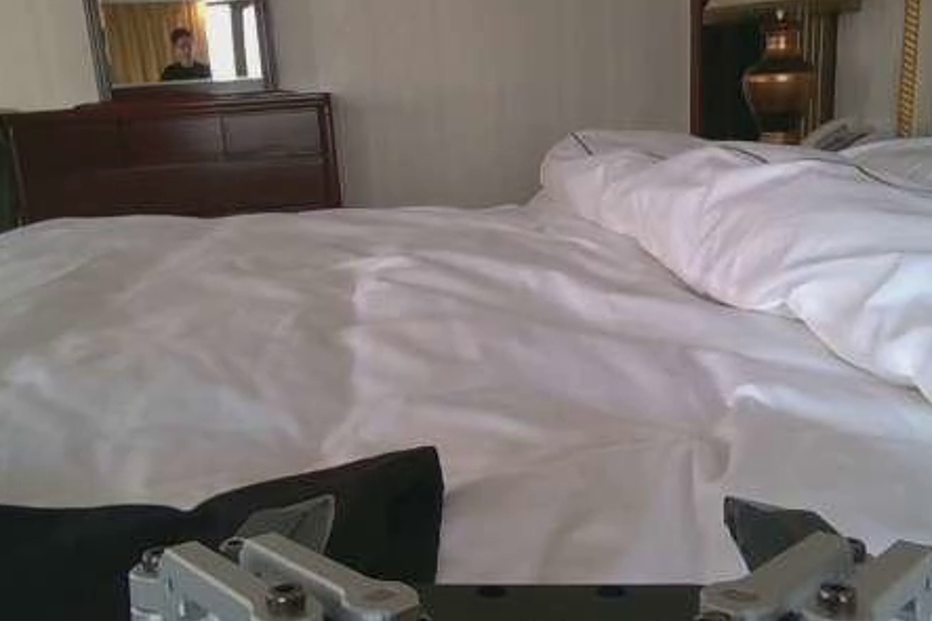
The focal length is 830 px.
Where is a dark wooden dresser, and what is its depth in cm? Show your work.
Location: (175, 154)
Edge pixels: (14, 161), (334, 150)
Span in pixels = √((334 − 14)² + (161 − 150)²) = 320 px
Actual span ≈ 113.5 cm
Distance from the camera = focal length × actual span ÷ span in pixels = 830 × 113.5 ÷ 320 = 294.4 cm
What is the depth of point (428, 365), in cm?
63.6
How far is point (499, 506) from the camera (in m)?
0.418
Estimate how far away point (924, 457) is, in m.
0.439
